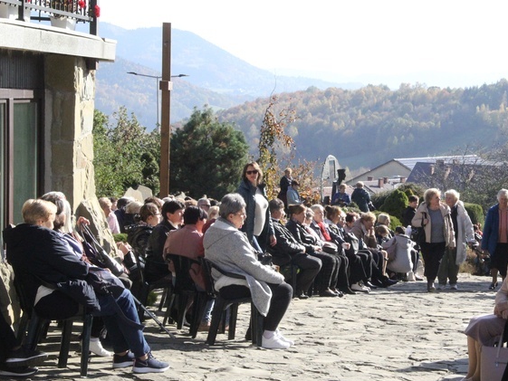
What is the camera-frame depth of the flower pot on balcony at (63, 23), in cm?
1002.7
